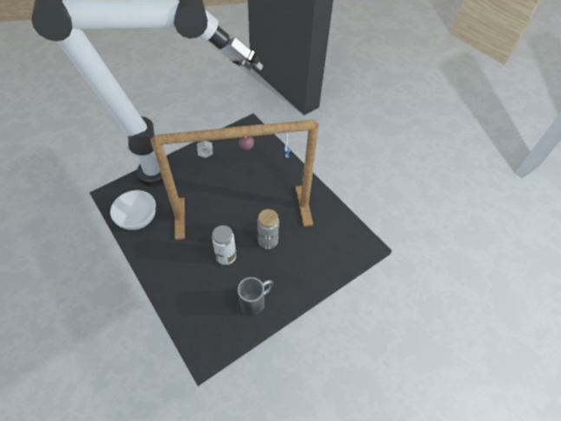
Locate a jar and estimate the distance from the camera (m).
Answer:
(268,228), 1.206 m

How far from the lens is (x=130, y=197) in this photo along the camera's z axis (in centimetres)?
135.8

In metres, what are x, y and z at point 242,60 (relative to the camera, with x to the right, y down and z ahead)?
(-0.111, -0.436, 1.210)

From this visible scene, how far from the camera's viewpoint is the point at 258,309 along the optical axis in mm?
1149

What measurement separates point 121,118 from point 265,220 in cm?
51.8

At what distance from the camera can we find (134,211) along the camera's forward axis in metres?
1.366

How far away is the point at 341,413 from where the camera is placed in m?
1.842

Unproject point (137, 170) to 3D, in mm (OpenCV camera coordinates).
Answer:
(-504, -140, 1432)

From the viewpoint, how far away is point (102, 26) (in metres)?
0.978

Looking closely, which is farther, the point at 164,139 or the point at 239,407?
the point at 239,407

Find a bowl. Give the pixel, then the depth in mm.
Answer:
(133,210), 1367 mm

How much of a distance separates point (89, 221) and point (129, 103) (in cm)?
141.8

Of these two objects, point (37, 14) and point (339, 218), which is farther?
point (339, 218)

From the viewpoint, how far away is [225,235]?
3.834 ft

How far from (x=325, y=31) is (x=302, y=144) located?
0.693 m

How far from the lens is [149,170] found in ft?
4.582

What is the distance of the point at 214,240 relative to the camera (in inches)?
45.93

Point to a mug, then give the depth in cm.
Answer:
(252,292), 120.9 cm

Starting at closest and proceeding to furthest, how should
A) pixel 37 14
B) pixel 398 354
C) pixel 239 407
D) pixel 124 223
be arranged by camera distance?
1. pixel 37 14
2. pixel 124 223
3. pixel 239 407
4. pixel 398 354

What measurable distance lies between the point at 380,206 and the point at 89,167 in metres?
1.841
